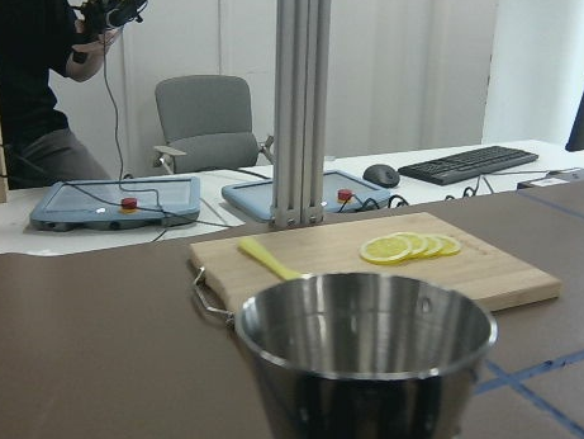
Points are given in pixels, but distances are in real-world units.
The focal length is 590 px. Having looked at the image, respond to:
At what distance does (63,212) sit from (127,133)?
61.59 inches

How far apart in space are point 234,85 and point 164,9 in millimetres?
428

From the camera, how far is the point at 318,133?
74.6 centimetres

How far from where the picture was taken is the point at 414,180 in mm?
1411

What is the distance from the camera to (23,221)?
1100mm

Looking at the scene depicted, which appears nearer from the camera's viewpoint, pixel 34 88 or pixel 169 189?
pixel 169 189

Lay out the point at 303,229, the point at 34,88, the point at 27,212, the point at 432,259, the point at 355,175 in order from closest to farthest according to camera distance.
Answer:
the point at 432,259 → the point at 303,229 → the point at 27,212 → the point at 355,175 → the point at 34,88

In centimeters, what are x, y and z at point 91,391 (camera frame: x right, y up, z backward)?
(-14.9, -12.7, -44.6)

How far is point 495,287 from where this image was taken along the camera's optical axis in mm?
579

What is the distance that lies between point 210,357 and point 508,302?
29.1cm

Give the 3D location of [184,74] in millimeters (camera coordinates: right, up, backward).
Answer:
(-474, 640, -2591)

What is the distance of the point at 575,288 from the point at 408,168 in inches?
33.60

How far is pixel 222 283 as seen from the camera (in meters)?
0.58

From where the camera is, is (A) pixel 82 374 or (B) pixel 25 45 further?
(B) pixel 25 45

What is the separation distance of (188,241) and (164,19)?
2.00 meters

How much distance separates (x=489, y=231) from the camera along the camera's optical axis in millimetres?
784

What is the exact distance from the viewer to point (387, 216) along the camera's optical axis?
0.82m

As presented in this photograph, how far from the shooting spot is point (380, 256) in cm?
63.6

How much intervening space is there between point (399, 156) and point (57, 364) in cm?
128.9

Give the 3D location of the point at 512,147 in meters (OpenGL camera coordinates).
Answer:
(0.671, 0.218, -1.771)

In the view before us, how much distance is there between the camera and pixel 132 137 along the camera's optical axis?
2.58 m

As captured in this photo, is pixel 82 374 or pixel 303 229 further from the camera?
pixel 303 229

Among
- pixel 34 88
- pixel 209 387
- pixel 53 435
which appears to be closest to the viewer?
pixel 53 435
